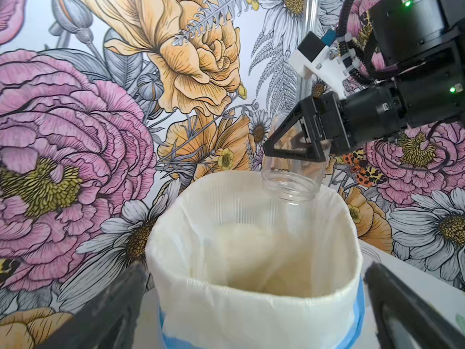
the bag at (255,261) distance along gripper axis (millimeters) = 265
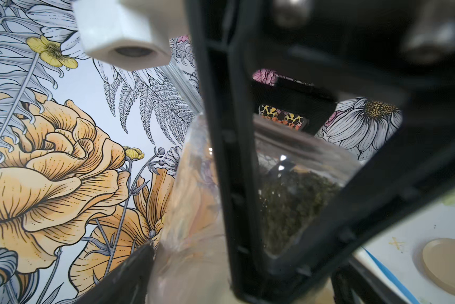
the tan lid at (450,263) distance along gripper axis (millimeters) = 125
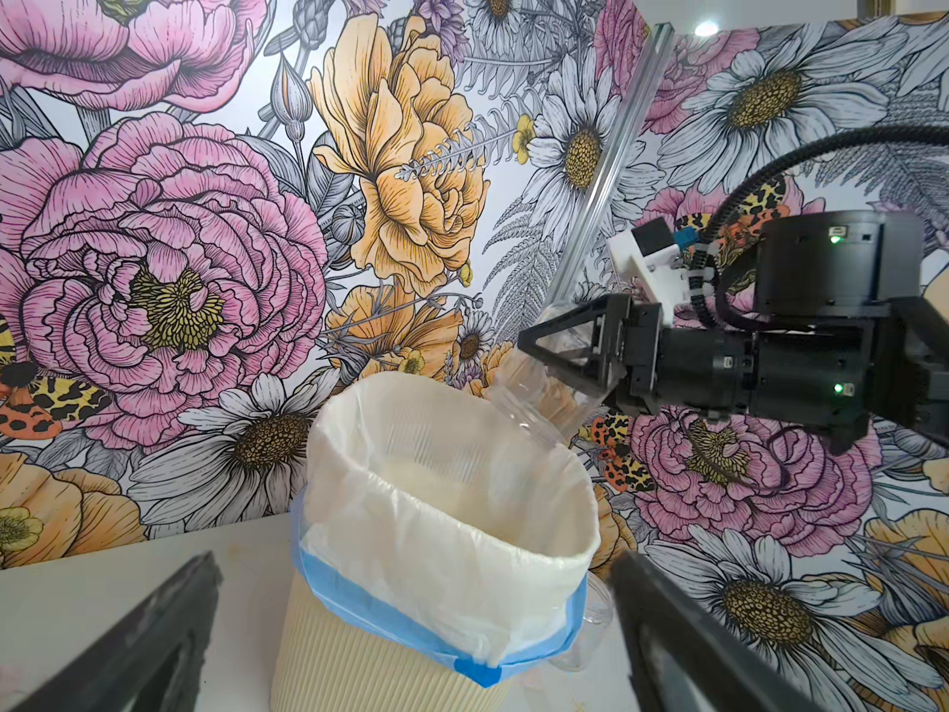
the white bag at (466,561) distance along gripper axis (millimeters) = 115
